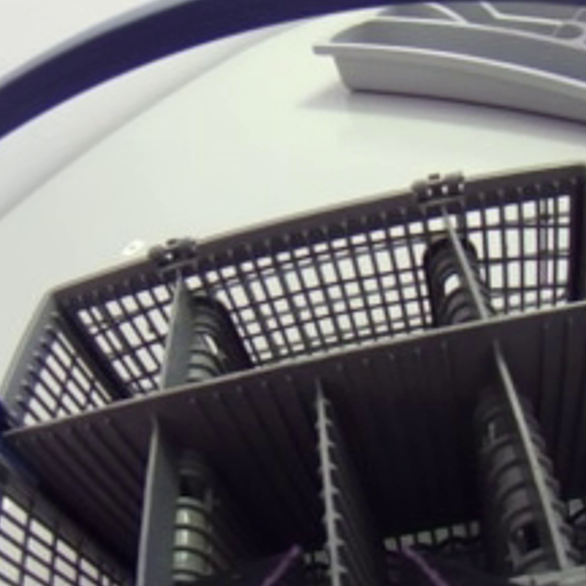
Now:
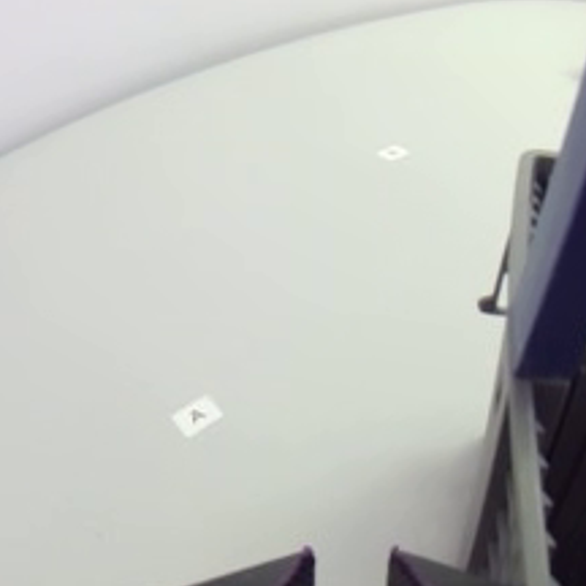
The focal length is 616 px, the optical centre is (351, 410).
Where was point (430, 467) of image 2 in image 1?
hidden
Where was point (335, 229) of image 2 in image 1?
hidden
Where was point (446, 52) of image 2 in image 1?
[196, 124]
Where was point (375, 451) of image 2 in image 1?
hidden
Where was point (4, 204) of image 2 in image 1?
out of view
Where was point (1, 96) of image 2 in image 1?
out of view
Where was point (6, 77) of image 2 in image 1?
out of view
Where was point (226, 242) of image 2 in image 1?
hidden
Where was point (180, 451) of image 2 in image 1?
out of view
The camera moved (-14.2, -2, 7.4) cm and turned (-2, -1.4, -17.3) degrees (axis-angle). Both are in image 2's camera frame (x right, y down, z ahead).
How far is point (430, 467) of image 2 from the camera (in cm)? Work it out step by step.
Match in image 1: hidden, so can't triangulate
Depth ~ 23.1 cm
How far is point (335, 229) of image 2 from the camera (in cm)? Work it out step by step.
Match in image 1: hidden, so can't triangulate
Depth ~ 32.9 cm
